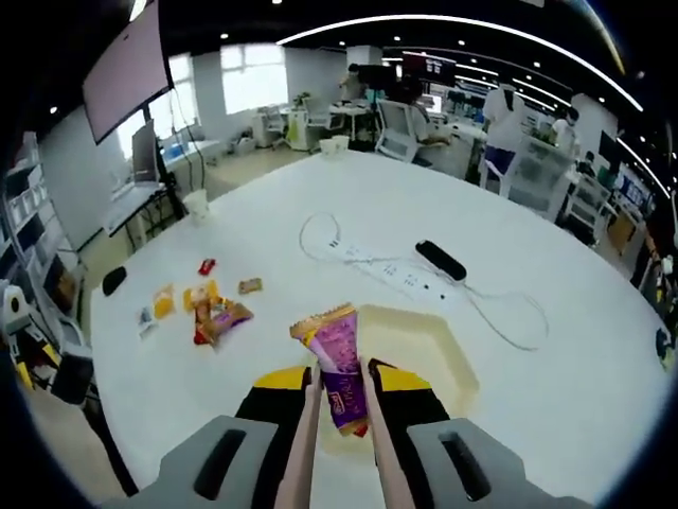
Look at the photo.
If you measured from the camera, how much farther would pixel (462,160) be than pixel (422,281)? 164.1 cm more distance.
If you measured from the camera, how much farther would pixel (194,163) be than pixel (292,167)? 84.8 cm more distance.
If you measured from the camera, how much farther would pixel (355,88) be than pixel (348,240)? 290.7 cm more distance.
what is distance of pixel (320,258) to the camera Approximately 42.5 cm.
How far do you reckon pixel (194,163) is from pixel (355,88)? About 338.1 cm apart.
